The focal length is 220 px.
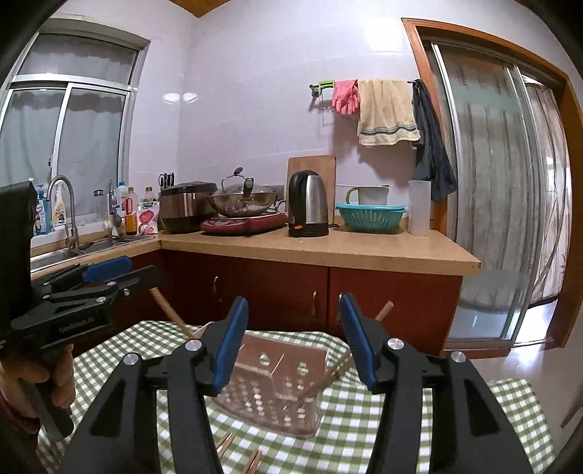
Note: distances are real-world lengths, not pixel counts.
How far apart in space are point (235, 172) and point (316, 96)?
0.63m

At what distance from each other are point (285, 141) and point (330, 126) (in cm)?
25.8

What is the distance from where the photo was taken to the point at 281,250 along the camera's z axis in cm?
61.0

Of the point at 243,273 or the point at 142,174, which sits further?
the point at 142,174

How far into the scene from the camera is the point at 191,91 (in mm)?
1311

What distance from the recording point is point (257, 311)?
706mm

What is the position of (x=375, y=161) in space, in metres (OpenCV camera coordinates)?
(0.396, -0.408, 0.976)

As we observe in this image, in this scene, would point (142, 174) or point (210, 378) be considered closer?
point (210, 378)

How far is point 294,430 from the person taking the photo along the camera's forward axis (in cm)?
23.6

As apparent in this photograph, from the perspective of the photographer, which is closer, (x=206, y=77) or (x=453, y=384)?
(x=453, y=384)

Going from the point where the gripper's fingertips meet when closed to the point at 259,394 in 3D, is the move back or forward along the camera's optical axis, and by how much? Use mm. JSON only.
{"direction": "forward", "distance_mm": 101}

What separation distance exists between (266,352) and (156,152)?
1.59 m

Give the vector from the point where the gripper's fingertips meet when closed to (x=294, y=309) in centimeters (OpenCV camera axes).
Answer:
(0.2, 15.3, 52.3)

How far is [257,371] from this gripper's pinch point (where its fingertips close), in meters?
0.14

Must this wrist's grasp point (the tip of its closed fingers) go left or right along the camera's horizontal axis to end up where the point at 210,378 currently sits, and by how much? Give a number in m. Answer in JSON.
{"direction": "left", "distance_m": 0.031}

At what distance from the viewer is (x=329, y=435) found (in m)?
0.24

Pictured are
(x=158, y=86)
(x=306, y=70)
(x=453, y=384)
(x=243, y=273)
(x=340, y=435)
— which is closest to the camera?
(x=453, y=384)

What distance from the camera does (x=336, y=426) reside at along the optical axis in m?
0.25

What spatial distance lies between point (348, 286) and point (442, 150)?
0.75 meters

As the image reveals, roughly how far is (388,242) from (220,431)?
2.148 ft

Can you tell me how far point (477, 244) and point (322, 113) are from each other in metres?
1.18

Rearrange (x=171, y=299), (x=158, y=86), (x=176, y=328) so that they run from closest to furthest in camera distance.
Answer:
(x=176, y=328) → (x=171, y=299) → (x=158, y=86)

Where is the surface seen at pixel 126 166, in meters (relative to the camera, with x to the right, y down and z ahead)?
(-1.104, -0.528, 1.102)

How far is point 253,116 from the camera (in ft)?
3.82

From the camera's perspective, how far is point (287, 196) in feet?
3.78

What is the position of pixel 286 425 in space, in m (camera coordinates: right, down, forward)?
(-0.009, 0.249, 0.237)

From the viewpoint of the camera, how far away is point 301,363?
264 mm
